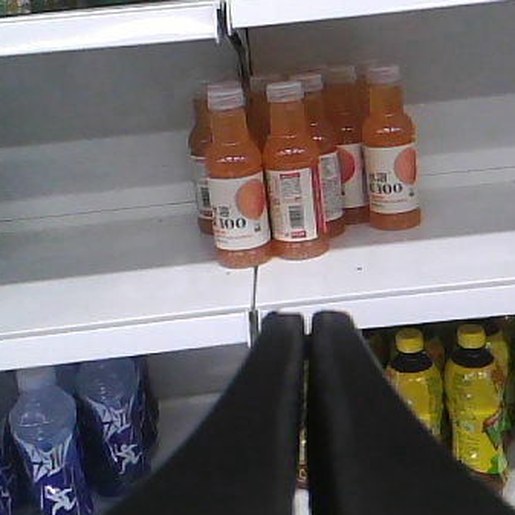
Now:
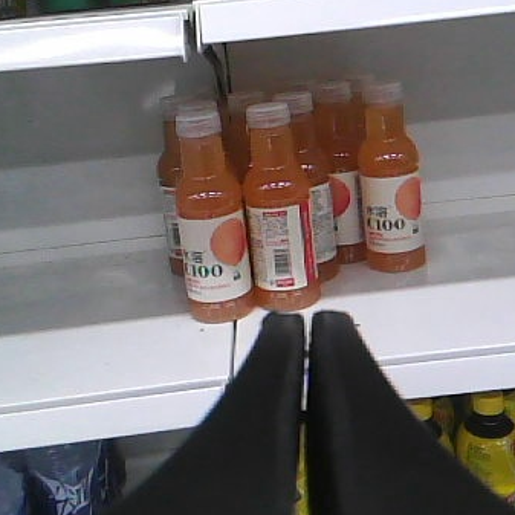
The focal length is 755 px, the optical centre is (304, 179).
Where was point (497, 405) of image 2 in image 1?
[479, 340]
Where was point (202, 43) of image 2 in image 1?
[231, 28]
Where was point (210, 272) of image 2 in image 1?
[235, 224]
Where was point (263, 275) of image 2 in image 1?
[280, 228]
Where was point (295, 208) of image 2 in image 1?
[307, 171]
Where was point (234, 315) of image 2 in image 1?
[255, 262]
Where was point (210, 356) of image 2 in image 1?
[234, 293]
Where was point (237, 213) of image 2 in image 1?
[258, 174]
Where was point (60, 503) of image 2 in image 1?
[106, 424]
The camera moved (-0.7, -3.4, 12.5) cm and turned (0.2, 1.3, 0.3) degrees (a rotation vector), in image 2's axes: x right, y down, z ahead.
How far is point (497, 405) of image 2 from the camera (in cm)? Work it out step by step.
Match in image 1: (479, 340)
Lens distortion: small
With the camera's turn undone = (479, 340) rotated by (-0.2, -1.3, -0.3) degrees = (462, 341)
Parallax in y = 341 − 405 = -64 px
Pixels from centre = 341 − 179 = 162 px
Depth = (focal length × move down − pixels from centre × move ahead) ÷ parallax = (755 × (-3.4) − 162 × 12.5) ÷ (-64) = (-2567 − 2025) ÷ (-64) = -4592 ÷ (-64) = 71.8 cm
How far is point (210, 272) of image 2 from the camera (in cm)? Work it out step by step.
Match in image 1: (235, 224)
Lens distortion: small
With the camera's turn undone = (235, 224) rotated by (-0.2, -1.3, -0.3) degrees = (218, 227)
Parallax in y = 227 − 272 = -45 px
Pixels from centre = 227 − 179 = 48 px
Depth = (focal length × move down − pixels from centre × move ahead) ÷ parallax = (755 × (-3.4) − 48 × 12.5) ÷ (-45) = (-2567 − 600) ÷ (-45) = -3167 ÷ (-45) = 70.4 cm
